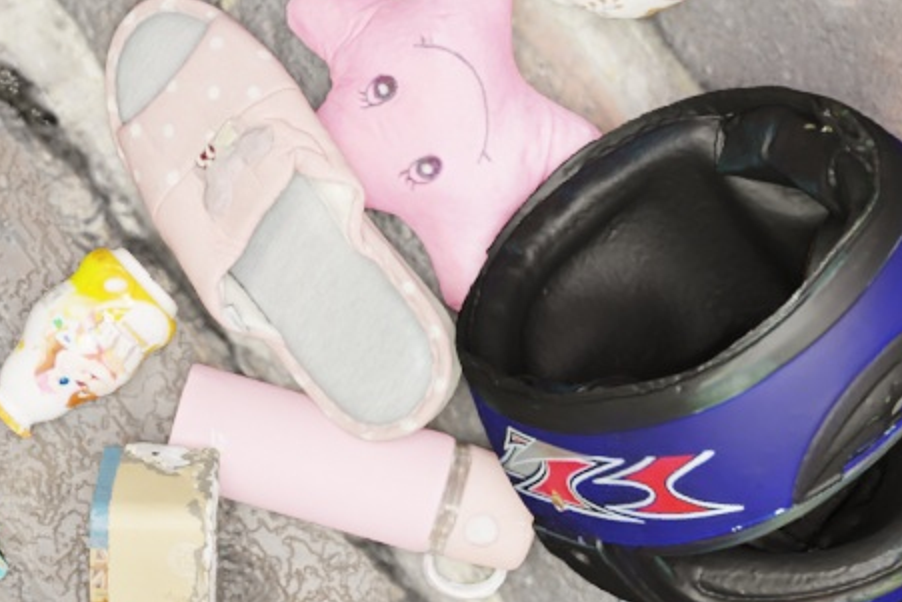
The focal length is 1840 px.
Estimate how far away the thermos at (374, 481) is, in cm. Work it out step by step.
Opposite edges: (181, 396), (531, 550)
Real size across the view ≈ 20.5 cm
Size in pixels = √((531 - 181)² + (550 - 396)²) = 382 px
Distance from the camera = focal length · real size / size in pixels = 1840 · 20.5 / 382 = 98.7 cm
